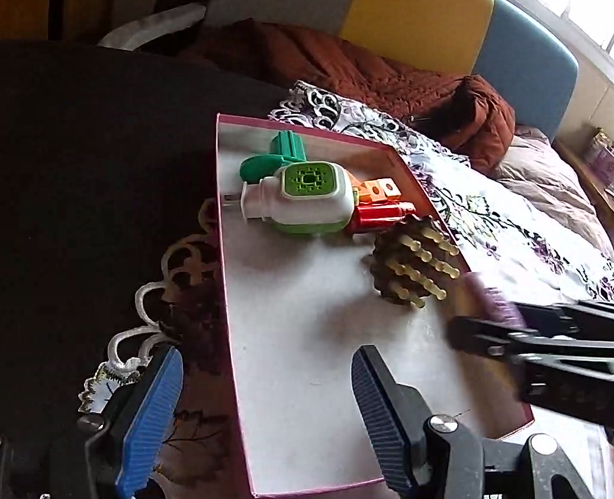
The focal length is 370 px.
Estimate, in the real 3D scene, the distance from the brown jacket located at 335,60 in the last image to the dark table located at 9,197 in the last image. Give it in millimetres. 699 mm
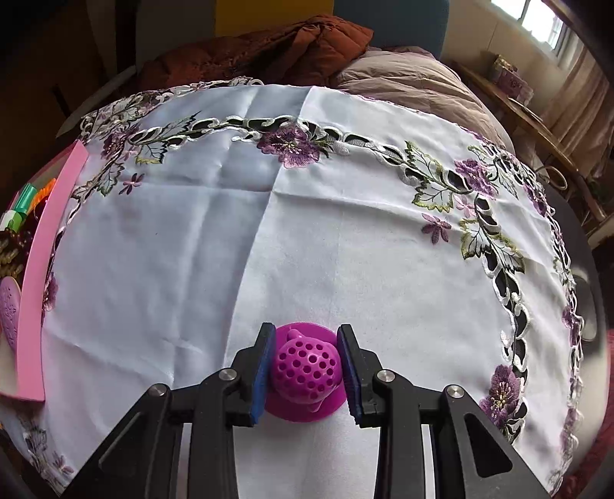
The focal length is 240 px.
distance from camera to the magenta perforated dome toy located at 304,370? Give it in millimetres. 87 mm
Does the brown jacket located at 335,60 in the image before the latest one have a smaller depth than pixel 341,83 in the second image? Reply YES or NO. NO
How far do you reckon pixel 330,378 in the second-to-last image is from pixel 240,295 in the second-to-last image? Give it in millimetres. 73 mm
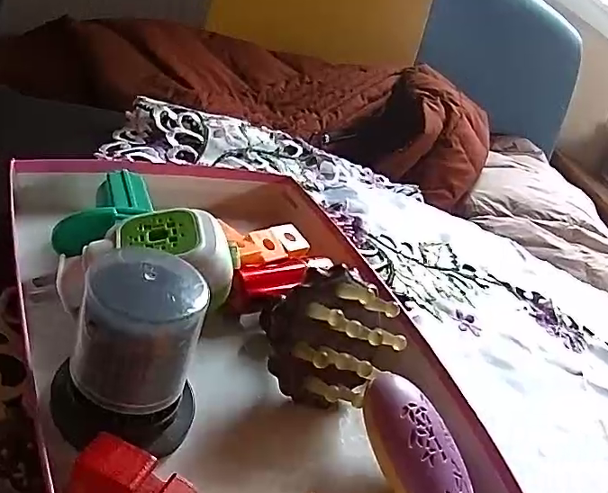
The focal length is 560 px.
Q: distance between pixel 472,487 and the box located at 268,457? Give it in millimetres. 99 mm
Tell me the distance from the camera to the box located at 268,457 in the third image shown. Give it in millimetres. 213 mm
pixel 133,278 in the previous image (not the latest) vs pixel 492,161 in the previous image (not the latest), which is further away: pixel 492,161 in the previous image (not the latest)
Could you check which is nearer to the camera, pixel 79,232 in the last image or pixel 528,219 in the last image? pixel 79,232 in the last image
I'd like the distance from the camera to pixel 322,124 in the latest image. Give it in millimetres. 736 mm
